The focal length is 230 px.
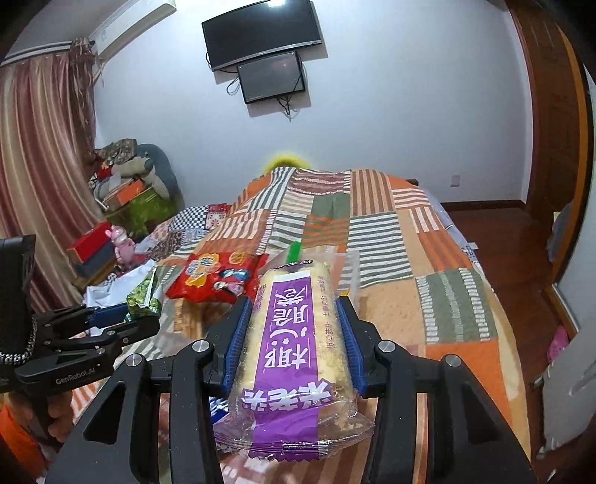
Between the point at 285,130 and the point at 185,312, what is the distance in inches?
54.45

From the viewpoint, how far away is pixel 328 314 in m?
0.097

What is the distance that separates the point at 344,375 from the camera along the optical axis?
0.071 m

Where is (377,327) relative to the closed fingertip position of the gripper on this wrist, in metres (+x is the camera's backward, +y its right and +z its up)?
(-0.107, 0.096, -0.054)

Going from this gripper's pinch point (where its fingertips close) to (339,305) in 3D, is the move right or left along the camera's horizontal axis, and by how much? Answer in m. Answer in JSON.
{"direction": "right", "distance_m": 0.022}

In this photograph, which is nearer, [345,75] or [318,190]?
[318,190]

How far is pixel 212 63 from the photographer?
3.480 feet

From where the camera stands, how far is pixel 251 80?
3.666ft

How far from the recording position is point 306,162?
1470 millimetres

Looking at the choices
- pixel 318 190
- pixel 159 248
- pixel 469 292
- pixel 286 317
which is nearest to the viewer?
pixel 286 317

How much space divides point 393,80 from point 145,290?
158.8cm

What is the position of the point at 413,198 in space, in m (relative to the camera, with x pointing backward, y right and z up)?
(-0.539, 0.321, 0.128)

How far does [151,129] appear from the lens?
1.408 metres

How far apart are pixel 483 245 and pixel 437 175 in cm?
59.9

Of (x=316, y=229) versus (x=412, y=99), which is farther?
(x=412, y=99)

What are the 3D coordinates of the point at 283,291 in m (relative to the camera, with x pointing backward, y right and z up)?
(-0.112, -0.004, -0.022)

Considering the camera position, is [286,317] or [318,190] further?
[318,190]

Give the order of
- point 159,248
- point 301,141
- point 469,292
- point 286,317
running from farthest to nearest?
point 301,141 > point 159,248 > point 469,292 > point 286,317

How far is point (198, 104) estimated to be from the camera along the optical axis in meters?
1.292

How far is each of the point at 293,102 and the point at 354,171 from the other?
846mm

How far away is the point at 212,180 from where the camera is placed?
1.613 m

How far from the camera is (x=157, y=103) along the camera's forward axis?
4.216 feet

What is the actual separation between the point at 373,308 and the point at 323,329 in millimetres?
206

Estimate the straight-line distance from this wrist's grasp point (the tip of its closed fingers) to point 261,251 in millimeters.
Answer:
406

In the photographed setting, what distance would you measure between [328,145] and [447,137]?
85.7 cm

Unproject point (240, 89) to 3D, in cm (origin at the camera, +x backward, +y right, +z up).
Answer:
(-122.1, -32.9, 102.7)

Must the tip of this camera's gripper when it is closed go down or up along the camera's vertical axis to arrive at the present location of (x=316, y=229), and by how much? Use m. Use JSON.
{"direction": "up", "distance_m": 0.079}
